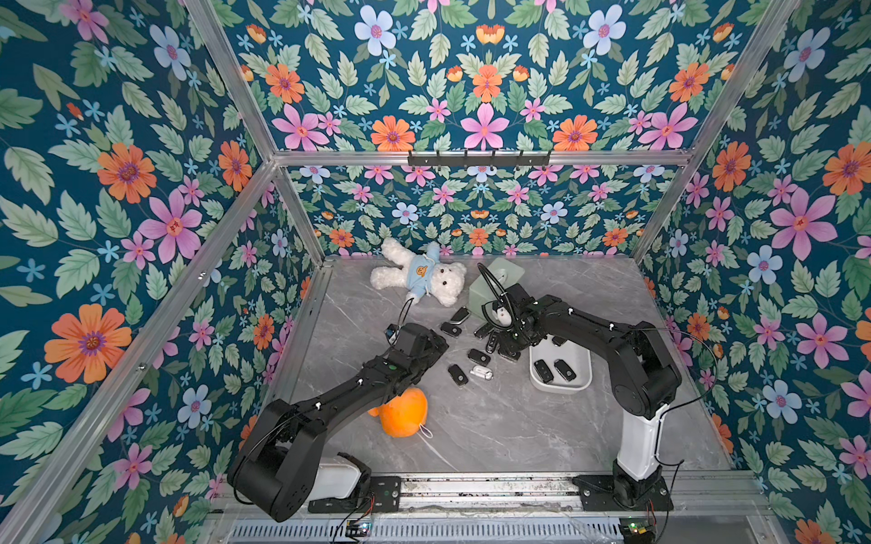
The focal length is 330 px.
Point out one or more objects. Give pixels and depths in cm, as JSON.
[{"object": "black VW key front", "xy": [459, 378], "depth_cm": 91.9}, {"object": "white key fob with tag", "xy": [486, 373], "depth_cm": 93.1}, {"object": "aluminium front rail", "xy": [496, 493], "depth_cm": 76.2}, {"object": "white teddy bear blue shirt", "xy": [425, 275], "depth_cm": 106.7}, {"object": "black silver flip key", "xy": [462, 314], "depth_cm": 104.7}, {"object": "black hook rail", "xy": [494, 161], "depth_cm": 93.4}]
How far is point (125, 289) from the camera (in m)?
0.56
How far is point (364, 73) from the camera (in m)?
0.79
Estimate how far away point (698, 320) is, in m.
0.95
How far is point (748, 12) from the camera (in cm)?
71.0
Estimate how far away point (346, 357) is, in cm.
97.8
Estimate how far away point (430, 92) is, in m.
0.82
